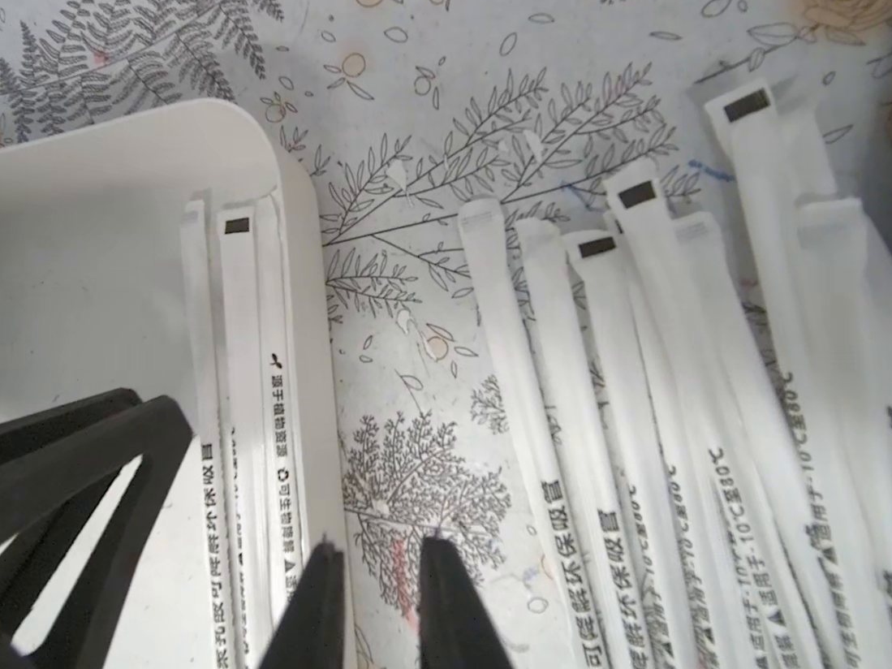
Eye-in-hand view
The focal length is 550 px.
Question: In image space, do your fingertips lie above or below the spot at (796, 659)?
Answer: above

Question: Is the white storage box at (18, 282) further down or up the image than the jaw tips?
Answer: up

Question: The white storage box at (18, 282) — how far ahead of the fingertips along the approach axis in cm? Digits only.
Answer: 14.3

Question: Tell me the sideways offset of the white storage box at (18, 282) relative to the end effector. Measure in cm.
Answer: 15.9 left

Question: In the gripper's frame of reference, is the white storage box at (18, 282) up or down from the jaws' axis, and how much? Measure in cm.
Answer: 2.6 down

